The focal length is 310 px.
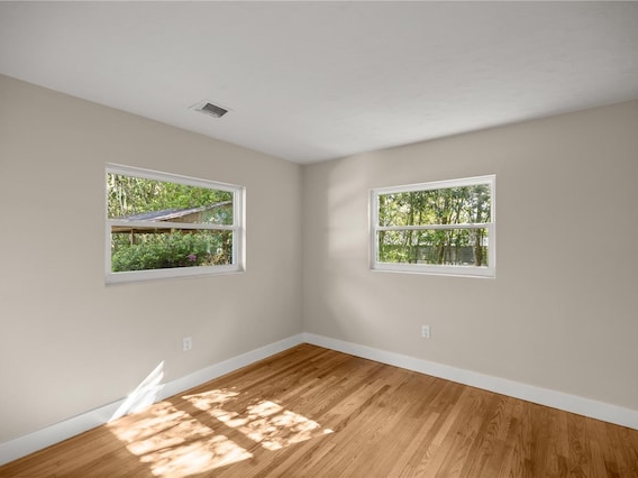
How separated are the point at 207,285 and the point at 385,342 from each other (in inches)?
81.4

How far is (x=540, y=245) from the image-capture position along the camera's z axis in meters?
2.66

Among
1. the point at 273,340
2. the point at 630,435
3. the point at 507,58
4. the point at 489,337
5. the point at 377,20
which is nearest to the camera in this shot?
the point at 377,20

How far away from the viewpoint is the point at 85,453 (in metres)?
2.08

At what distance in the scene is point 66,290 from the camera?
229 centimetres

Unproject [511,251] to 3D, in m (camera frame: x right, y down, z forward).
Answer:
(1.76, 0.12, 2.81)

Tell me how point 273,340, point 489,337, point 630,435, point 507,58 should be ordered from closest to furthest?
point 507,58
point 630,435
point 489,337
point 273,340

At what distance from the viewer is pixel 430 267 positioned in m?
3.36

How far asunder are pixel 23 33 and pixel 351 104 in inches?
76.6

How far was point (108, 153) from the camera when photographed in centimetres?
252

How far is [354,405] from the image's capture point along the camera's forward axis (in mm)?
2653

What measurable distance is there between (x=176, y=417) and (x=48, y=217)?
176cm

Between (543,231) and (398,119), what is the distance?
62.3 inches

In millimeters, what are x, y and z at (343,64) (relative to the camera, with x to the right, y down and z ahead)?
(149, -1056, 1888)

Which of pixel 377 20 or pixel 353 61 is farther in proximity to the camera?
pixel 353 61

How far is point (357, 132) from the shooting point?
10.1 ft

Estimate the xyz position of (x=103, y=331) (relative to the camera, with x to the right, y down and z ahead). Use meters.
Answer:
(-1.66, 0.72, 2.46)

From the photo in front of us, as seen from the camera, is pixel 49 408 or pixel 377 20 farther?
pixel 49 408

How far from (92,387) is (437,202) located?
3.47m

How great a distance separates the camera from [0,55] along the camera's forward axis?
1.83m

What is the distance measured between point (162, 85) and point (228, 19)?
929mm

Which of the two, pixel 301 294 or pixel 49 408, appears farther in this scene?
pixel 301 294

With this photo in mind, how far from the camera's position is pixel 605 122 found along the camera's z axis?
2.39m
